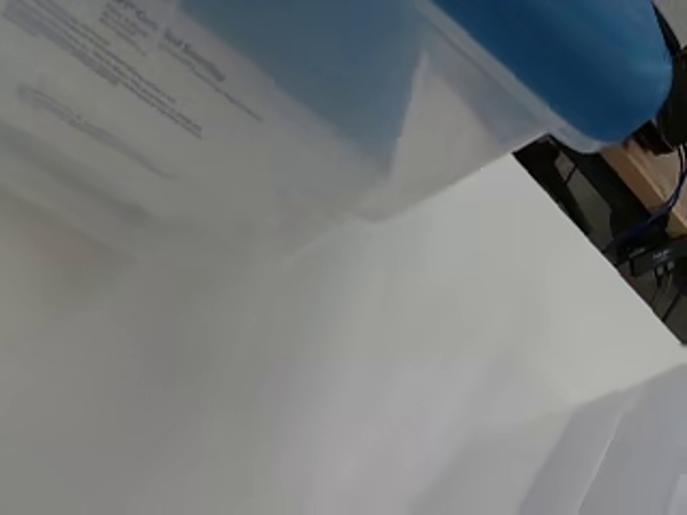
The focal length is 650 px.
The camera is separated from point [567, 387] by 0.465 meters.
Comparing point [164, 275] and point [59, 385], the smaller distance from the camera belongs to point [59, 385].
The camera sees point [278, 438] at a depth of 0.300 meters.
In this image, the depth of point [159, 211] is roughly 0.316 meters.
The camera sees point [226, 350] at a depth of 0.305 meters.
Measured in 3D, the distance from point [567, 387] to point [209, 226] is 0.284 meters.
